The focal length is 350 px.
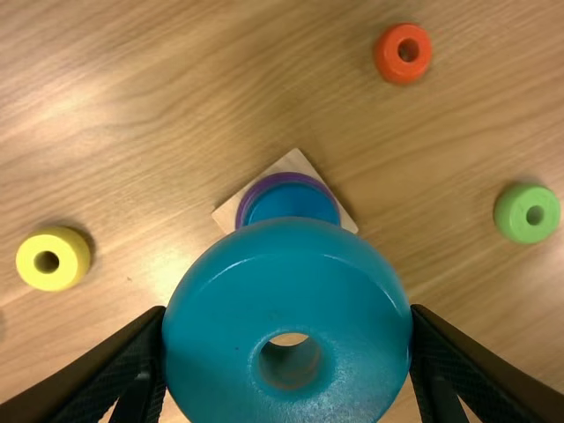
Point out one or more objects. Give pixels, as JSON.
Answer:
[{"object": "light blue ring", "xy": [265, 300]}]

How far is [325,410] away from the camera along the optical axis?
3.18 inches

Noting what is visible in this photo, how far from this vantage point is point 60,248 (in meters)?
0.249

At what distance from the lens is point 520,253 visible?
0.318m

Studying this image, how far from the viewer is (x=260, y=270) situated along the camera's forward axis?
0.242 feet

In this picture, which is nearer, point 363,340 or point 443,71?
point 363,340

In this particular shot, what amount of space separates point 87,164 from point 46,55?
0.081 m

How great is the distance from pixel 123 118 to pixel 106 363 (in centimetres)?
23.7

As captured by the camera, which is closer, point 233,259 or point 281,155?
point 233,259

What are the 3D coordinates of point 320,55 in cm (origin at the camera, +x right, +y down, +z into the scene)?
(2.8, -12.2, 27.0)

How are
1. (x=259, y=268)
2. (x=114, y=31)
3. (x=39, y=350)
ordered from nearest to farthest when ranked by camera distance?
(x=259, y=268) → (x=114, y=31) → (x=39, y=350)

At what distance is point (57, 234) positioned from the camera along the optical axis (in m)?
0.250

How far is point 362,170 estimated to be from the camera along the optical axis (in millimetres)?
288

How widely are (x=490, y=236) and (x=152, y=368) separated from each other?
32.3 centimetres

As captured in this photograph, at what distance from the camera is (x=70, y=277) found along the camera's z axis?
0.832 ft

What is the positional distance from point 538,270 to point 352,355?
0.334 m

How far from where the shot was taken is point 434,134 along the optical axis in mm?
291

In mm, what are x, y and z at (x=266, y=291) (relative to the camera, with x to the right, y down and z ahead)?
(-4, 18, 74)
